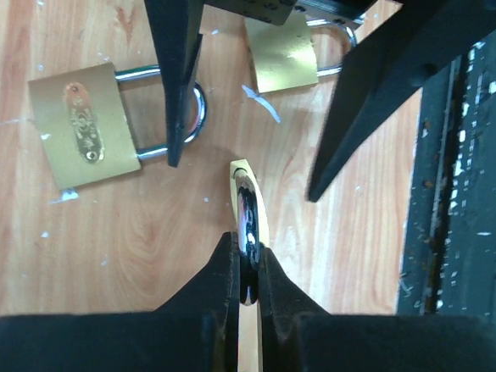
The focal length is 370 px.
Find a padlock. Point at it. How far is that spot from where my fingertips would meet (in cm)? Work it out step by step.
Where the fingertips would meet: at (254, 252), depth ≈ 14.9 cm
Padlock: at (92, 154), depth ≈ 21.4 cm
Forward = object depth - fingertip depth = 21.4 - 14.9 = 6.5 cm
Right of the fingertips ≈ -9.5 cm
Down from the fingertips ≈ -4.9 cm
Distance = √(forward² + right² + down²) = √(6.5² + (-9.5)² + (-4.9)²) = 12.5 cm
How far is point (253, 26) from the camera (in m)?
0.228
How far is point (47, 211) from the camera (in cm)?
22.6
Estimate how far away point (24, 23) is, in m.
0.223
